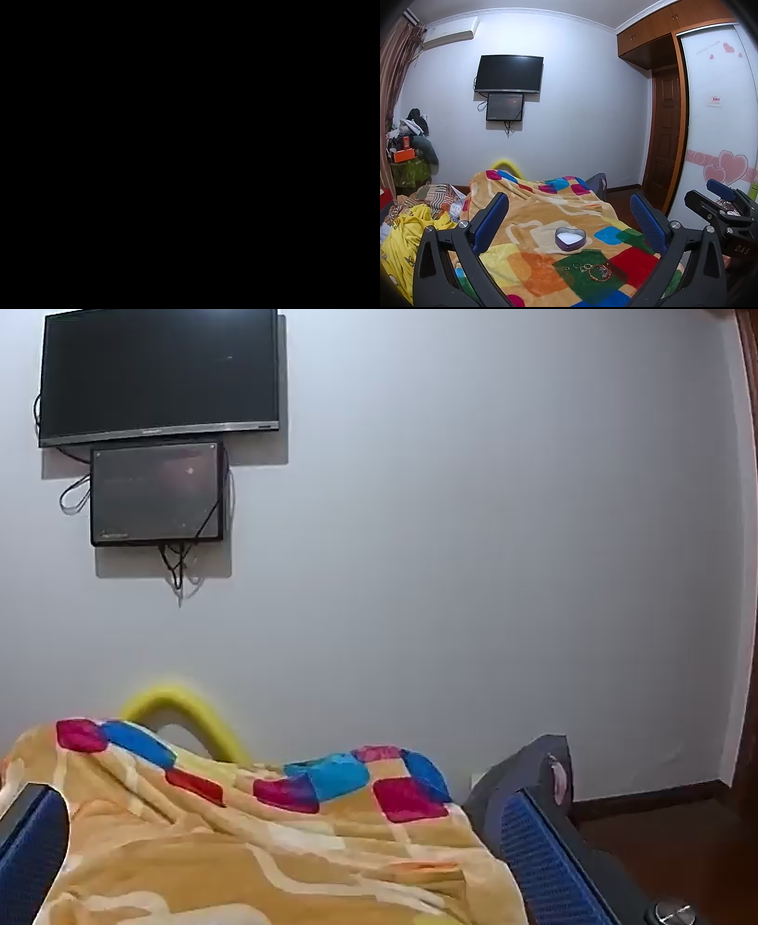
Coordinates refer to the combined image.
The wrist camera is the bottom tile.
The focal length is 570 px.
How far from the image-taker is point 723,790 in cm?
196.7

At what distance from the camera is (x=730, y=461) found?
1.85m

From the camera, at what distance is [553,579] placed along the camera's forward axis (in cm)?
178.3

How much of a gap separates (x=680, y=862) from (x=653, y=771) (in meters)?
0.42

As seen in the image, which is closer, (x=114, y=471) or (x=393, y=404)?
(x=114, y=471)

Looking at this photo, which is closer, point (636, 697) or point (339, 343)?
point (339, 343)

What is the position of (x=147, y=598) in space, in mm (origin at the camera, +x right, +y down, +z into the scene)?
(-680, -56, 1605)

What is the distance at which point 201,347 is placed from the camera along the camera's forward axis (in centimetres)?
147.0

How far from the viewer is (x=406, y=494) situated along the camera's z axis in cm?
168.3

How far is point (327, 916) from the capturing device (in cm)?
52.5

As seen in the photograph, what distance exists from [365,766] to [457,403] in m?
1.17

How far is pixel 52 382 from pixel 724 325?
246.2 cm

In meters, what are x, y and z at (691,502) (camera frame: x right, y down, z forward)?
(1.151, -0.413, 1.838)

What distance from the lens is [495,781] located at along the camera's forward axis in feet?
5.45

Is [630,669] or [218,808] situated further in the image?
[630,669]

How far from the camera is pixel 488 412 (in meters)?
1.69

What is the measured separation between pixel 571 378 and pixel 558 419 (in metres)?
0.17
